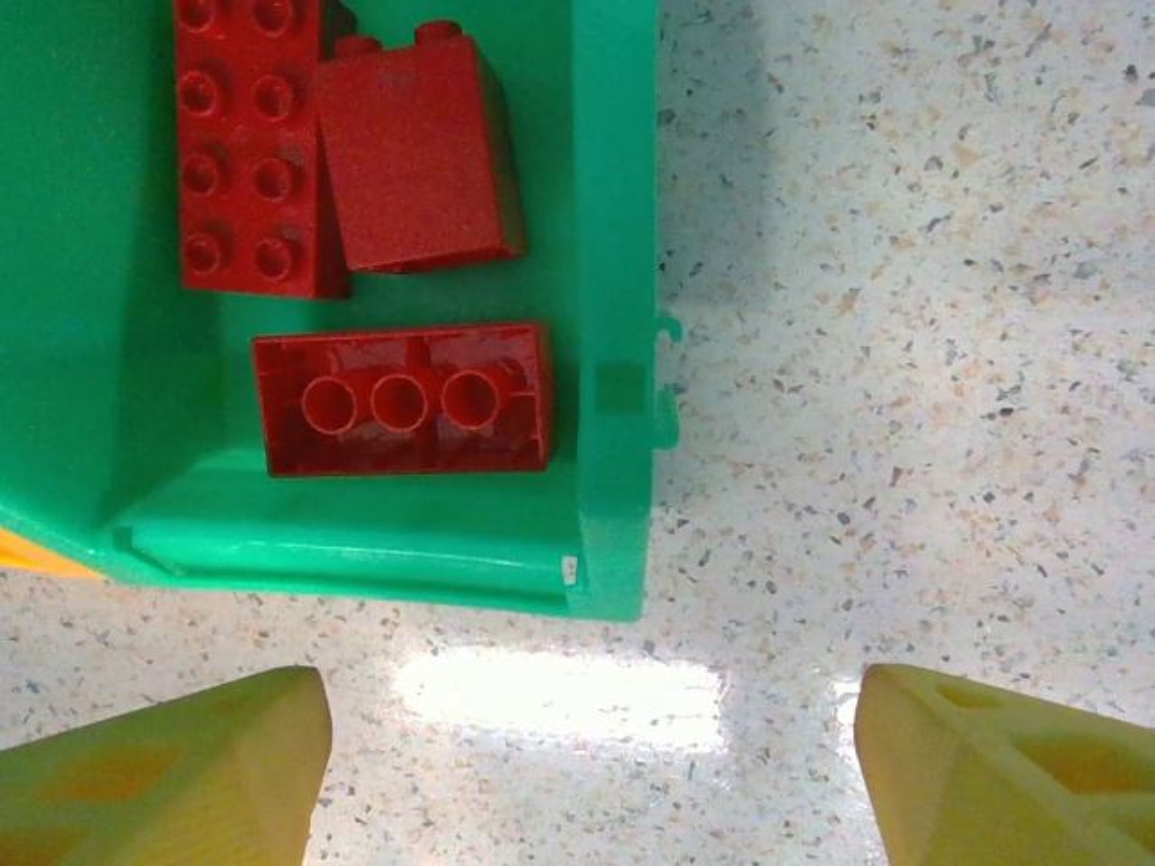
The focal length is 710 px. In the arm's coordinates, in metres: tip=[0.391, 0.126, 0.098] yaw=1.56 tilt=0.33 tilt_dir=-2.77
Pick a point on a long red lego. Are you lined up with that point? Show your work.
Long red lego: at (430, 397)
Where the gripper would land: (615, 596)
Offset right in the image ≈ -0.041 m
Offset up in the image ≈ 0.036 m
Image right, in the arm's axes = (cos(yaw), sin(yaw)) = (cos(1.56), sin(1.56)) = (0.011, 1.000)
Image up, in the arm's axes = (-sin(yaw), cos(yaw)) = (-1.000, 0.011)
Move = offset right × image right + offset up × image up = -0.041 × (0.011, 1.000) + 0.036 × (-1.000, 0.011) = (-0.036, -0.041) m
Goal = tip + move = (0.391, 0.126) + (-0.036, -0.041) = (0.355, 0.085) m
Length of the move = √((-0.036)² + (-0.041)²) = 0.055 m
Lined up (within 0.02 m)? 0.055 ≥ 0.02, so no
